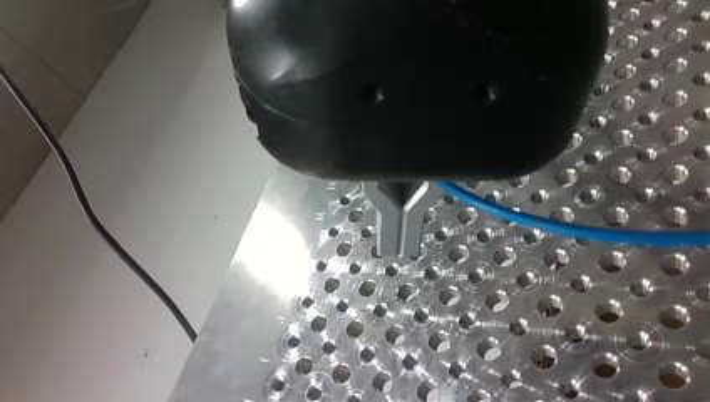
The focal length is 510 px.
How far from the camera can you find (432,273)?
0.23 meters

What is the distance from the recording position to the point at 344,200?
0.27 m

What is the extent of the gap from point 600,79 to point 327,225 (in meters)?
0.15

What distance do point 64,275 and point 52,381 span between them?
1.205 ft

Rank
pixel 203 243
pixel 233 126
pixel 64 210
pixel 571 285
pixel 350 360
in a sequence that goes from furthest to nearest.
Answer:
pixel 64 210, pixel 233 126, pixel 203 243, pixel 350 360, pixel 571 285

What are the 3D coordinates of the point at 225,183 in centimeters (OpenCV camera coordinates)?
(-39.9, -8.6, 151.6)

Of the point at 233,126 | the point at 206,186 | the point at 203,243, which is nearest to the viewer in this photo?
the point at 203,243

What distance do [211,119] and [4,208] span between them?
3.403 feet

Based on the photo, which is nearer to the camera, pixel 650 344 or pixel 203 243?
pixel 650 344

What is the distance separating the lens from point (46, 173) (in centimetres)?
210.1

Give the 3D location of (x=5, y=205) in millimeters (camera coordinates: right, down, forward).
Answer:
(-1445, -29, 2087)

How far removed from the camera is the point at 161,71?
216.8 centimetres

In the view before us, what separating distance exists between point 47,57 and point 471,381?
2.64 m

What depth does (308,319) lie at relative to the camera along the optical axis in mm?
240

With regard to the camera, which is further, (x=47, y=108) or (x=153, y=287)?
(x=47, y=108)

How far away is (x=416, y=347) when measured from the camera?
0.21 m

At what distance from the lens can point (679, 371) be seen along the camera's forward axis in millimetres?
164

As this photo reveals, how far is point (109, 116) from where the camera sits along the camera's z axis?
2150mm

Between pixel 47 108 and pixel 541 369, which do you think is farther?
pixel 47 108

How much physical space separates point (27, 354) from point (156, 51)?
4.684 ft

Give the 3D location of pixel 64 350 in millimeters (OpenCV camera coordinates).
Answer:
(-802, 377, 1391)

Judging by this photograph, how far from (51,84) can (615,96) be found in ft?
8.52

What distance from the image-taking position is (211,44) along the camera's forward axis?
2097mm
